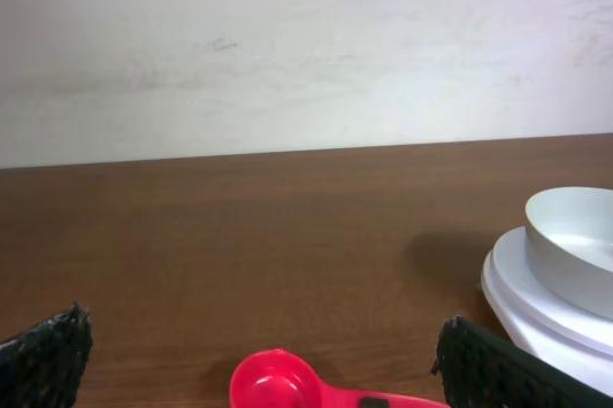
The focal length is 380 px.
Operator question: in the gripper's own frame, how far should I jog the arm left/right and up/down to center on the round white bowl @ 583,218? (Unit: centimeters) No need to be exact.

right: 26 cm, down: 8 cm

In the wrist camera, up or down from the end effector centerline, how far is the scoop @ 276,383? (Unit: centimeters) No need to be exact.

down: 15 cm

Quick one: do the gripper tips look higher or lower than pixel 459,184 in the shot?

lower

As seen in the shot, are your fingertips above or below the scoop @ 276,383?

above

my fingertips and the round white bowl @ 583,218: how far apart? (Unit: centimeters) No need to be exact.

~34 cm

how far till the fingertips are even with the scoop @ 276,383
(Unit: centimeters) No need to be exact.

~10 cm

